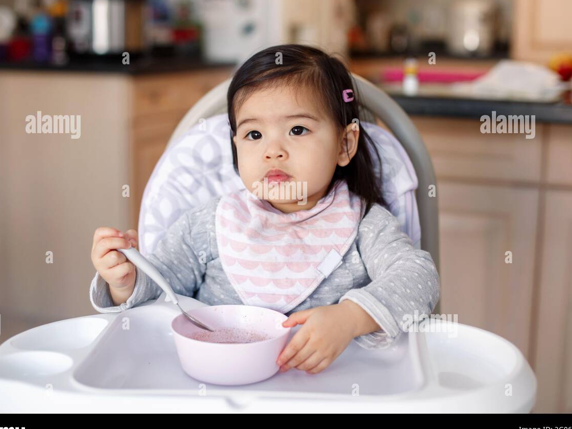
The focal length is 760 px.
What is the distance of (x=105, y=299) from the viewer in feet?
3.05

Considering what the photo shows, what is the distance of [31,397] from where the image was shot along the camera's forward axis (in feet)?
2.24

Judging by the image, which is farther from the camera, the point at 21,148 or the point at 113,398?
the point at 21,148

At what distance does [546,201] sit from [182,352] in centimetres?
118

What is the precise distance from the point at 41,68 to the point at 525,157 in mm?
1552

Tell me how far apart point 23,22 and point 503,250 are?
1.93m

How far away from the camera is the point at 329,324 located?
2.65ft

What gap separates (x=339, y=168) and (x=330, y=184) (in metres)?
0.05

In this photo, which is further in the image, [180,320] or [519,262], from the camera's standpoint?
[519,262]

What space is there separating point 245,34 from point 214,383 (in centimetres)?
261

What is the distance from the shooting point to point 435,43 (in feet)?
13.7

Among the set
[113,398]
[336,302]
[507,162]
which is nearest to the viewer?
[113,398]

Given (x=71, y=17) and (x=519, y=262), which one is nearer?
(x=519, y=262)

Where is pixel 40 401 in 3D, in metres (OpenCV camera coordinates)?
(-0.22, 0.17, 0.68)

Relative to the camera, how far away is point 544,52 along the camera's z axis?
3.28 meters

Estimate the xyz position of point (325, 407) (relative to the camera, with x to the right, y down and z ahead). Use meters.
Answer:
(0.03, 0.17, 0.66)

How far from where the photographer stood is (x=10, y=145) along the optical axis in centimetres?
252

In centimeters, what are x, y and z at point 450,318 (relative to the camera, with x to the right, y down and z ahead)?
(38, 24, 173)

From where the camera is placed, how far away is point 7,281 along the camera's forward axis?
2.64 metres

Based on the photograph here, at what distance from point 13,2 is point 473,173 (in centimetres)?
189

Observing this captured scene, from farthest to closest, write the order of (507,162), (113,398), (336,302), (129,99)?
1. (129,99)
2. (507,162)
3. (336,302)
4. (113,398)

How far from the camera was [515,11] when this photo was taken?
3647 millimetres

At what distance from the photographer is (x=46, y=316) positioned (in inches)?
104
